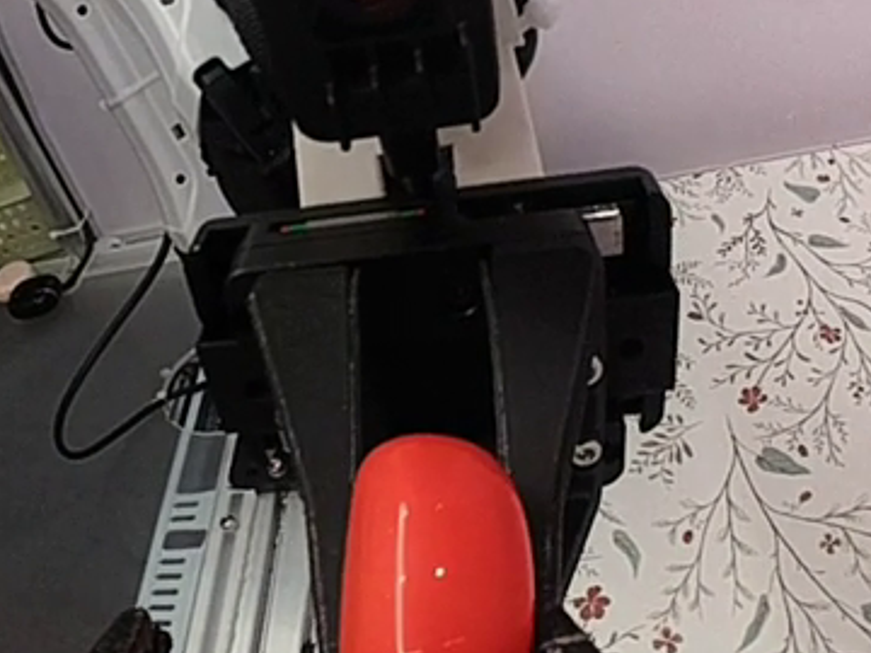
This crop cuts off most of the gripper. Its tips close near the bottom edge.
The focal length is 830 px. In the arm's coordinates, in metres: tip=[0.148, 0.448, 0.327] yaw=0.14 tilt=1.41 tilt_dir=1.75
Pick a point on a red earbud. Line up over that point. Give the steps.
Red earbud: at (436, 630)
Spot straight below the gripper: (336, 642)
Error right in the image ≈ 0.014 m
Error up in the image ≈ -0.003 m
Image right, in the arm's axes = (cos(yaw), sin(yaw)) = (cos(0.14), sin(0.14)) = (0.990, 0.140)
Image up, in the arm's axes = (-sin(yaw), cos(yaw)) = (-0.140, 0.990)
Move = error right × image right + error up × image up = 0.014 × (0.990, 0.140) + (-0.003) × (-0.140, 0.990) = (0.014, -0.001) m
New position = tip + move = (0.148, 0.448) + (0.014, -0.001) = (0.162, 0.447) m
Length of the move = √(0.014² + (-0.001)²) = 0.014 m
Already lined up (within 0.02 m)? 0.014 < 0.02, so yes
